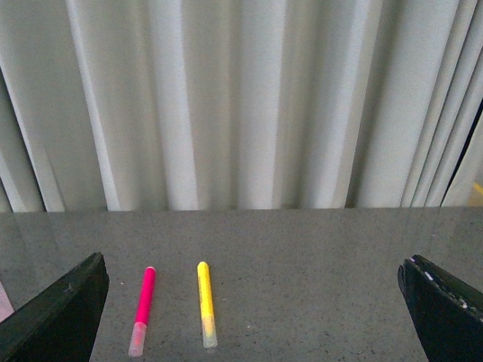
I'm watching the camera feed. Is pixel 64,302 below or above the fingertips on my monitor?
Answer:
below
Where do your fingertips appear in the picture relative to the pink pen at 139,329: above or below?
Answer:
above
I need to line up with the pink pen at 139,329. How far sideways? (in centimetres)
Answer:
10.2 to the left
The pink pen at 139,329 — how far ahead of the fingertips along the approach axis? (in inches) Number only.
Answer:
8.0
